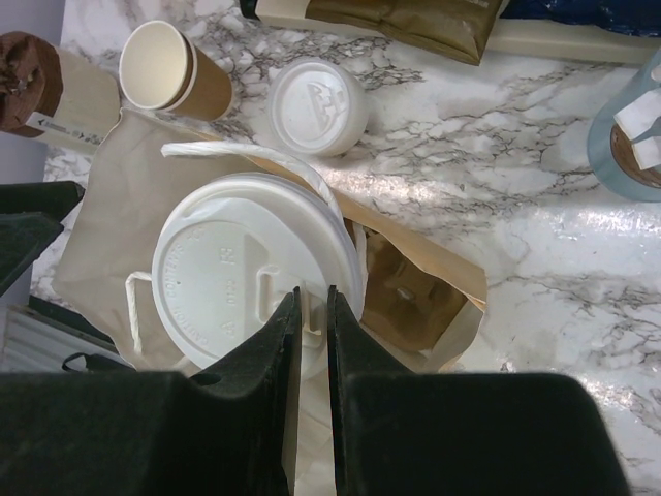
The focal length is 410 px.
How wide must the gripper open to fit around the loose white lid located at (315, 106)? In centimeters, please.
10.6 centimeters
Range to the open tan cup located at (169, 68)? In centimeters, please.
40.2 centimeters
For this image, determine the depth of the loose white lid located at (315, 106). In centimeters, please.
40.8 centimeters
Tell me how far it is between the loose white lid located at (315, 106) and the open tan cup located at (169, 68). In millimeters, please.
150 millimeters
